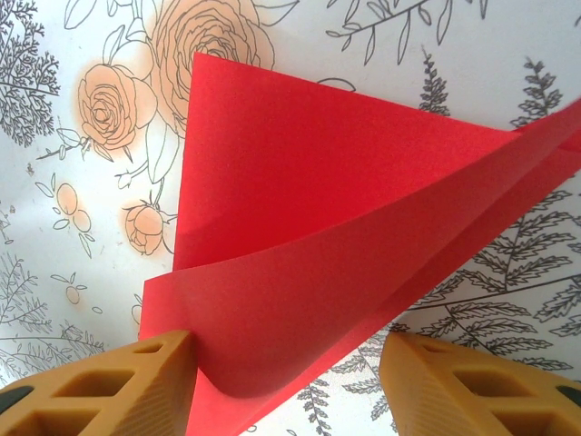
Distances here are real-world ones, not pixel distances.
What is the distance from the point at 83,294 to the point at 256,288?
95 mm

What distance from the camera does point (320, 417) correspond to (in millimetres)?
107

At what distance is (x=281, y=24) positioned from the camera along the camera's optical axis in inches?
3.24

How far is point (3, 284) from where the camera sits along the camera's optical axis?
171mm

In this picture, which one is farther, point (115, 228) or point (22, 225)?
point (22, 225)

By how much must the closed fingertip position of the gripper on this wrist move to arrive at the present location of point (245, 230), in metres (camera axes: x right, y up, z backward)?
(-0.013, 0.031, -0.002)

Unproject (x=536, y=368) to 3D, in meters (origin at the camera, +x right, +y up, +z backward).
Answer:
(0.049, -0.030, -0.071)

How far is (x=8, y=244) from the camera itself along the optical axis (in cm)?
15.9

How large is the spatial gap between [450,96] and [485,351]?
0.188 feet

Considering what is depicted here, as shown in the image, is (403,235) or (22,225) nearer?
(403,235)

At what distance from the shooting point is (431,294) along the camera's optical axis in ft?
0.273

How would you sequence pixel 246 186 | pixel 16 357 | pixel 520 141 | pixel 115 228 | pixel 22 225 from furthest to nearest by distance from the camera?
pixel 16 357 → pixel 22 225 → pixel 115 228 → pixel 246 186 → pixel 520 141

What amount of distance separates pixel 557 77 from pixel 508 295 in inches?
1.72

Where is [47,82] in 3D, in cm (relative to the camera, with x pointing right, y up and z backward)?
(-8.4, 4.6, -12.1)

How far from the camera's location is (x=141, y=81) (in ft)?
0.341

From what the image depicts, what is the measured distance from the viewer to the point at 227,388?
103 millimetres

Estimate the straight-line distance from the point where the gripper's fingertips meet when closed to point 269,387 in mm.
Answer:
17

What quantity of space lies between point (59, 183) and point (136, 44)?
0.064 m

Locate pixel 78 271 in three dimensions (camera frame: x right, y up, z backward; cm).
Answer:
(-8.5, -2.1, -14.2)

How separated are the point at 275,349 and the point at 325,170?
0.047 metres

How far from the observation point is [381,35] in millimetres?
74

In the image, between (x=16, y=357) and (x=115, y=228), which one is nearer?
(x=115, y=228)

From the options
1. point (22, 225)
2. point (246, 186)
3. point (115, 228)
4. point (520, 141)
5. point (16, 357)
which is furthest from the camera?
point (16, 357)

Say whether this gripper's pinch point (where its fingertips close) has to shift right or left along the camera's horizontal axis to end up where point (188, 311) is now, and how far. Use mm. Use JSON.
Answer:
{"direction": "left", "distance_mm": 30}

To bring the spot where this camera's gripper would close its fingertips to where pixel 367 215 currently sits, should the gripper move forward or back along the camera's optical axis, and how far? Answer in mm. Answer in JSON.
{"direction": "back", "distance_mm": 18}

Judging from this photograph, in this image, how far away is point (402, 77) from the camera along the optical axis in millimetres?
74

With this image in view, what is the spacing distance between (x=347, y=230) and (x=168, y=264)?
2.69 inches
